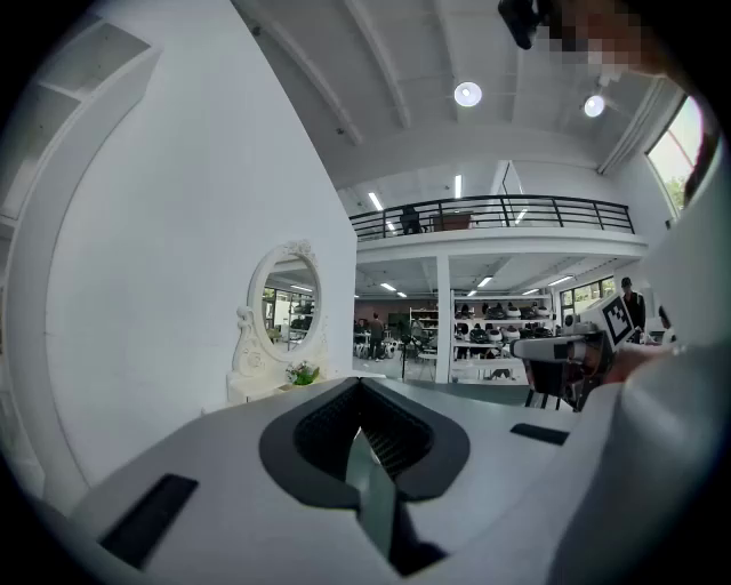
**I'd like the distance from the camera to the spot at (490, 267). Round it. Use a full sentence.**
The spot at (490, 267) lies at roughly 151 in from the camera.

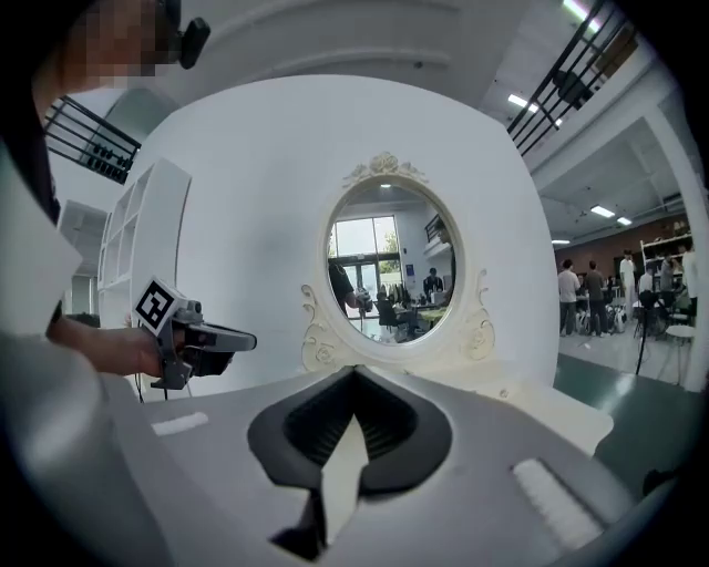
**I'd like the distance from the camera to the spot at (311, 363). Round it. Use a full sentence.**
The spot at (311, 363) lies at roughly 20 in from the camera.

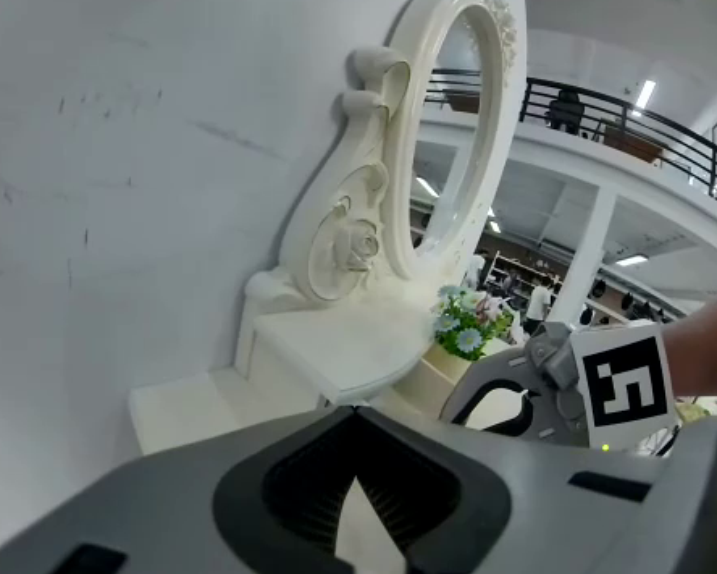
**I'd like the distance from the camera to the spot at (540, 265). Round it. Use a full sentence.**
The spot at (540, 265) lies at roughly 164 in from the camera.

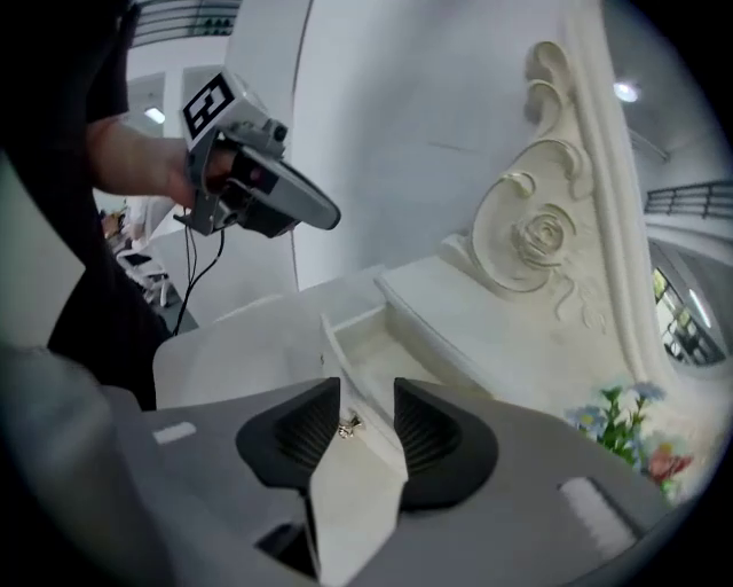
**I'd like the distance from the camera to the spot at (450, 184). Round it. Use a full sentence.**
The spot at (450, 184) lies at roughly 9 in from the camera.

